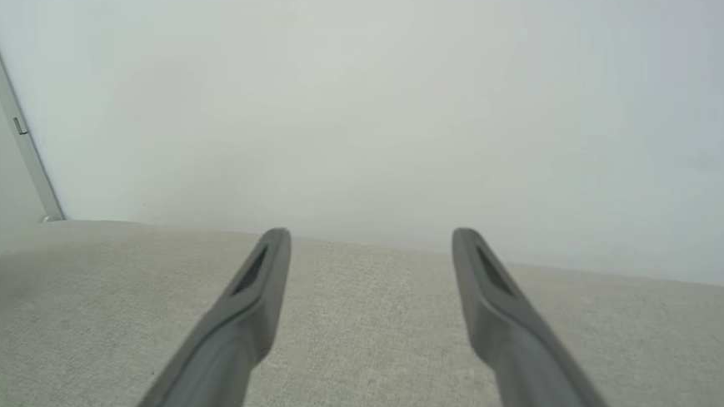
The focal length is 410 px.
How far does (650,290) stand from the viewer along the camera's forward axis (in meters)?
0.36

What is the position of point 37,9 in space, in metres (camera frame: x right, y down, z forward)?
(-0.588, -0.353, 0.727)

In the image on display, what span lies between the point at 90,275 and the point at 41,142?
0.63 m

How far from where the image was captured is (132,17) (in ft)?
2.19

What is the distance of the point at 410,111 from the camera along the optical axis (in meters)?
0.57

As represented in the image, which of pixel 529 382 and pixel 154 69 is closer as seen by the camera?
pixel 529 382

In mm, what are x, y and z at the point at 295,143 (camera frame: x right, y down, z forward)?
(-106, -95, 649)

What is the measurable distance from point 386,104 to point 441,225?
0.20 metres

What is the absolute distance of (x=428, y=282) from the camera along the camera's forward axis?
37.7 centimetres

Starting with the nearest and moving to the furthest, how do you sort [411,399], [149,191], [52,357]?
[411,399] < [52,357] < [149,191]

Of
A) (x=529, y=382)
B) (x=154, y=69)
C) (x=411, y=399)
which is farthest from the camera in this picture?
(x=154, y=69)

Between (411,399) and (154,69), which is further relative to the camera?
(154,69)

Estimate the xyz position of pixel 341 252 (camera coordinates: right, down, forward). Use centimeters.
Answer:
(-2.4, 5.5, 45.3)

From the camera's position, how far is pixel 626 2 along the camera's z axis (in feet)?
1.46

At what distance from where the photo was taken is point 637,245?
1.738ft

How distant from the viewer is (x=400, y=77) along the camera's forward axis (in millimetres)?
557

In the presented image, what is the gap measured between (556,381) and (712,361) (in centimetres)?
30.3

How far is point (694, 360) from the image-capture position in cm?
26.6

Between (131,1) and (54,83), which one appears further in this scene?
(54,83)

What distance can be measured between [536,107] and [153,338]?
0.49 m

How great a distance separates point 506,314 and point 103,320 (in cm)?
37.3

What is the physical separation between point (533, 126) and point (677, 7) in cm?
19.0

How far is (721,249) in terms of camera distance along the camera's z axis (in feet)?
1.63
